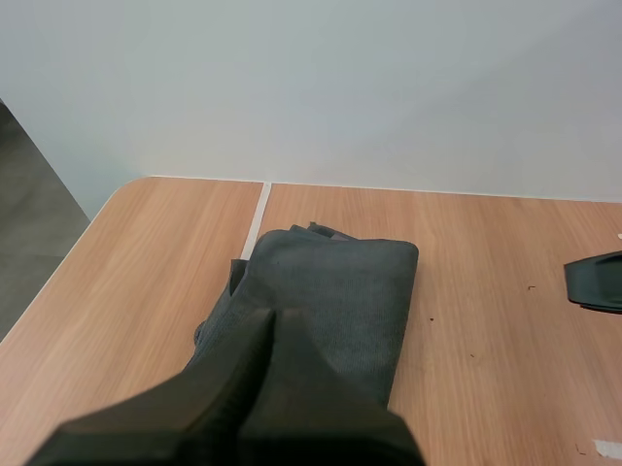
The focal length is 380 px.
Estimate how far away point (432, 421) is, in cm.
31.2
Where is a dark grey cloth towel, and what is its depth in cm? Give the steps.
Position in the image: (351, 285)
Endpoints: (225, 288), (405, 326)
Size in pixels = √((405 − 225)² + (326 − 288)²) = 184 px
True size ≈ 17.9 cm
Distance from the camera = focal length × true size / size in pixels = 380 × 17.9 / 184 = 37.0 cm
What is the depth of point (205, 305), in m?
0.396
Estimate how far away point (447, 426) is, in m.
0.309
